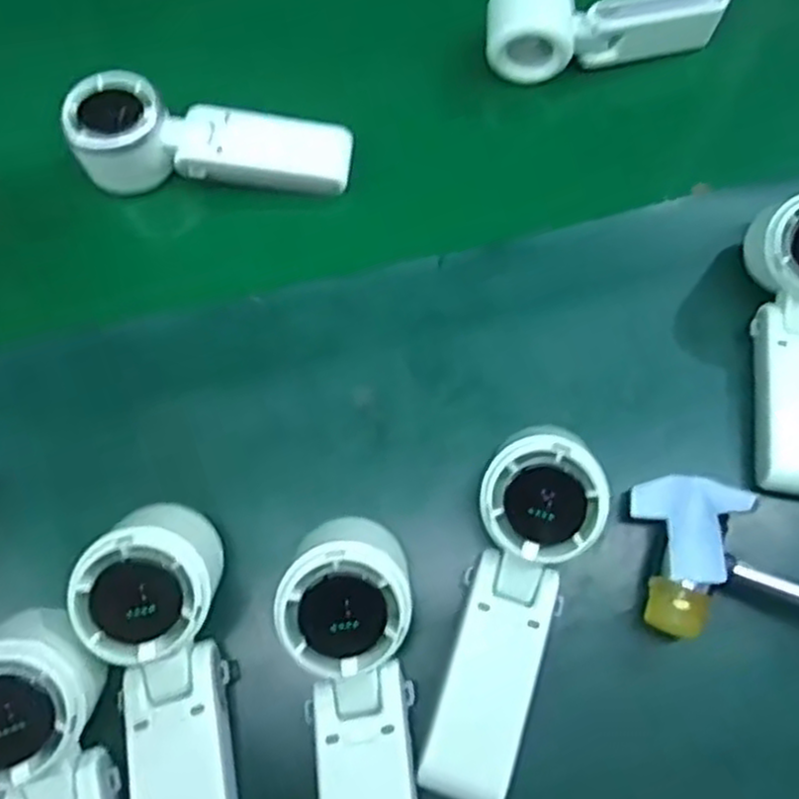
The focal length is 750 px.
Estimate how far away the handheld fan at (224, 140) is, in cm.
46.7
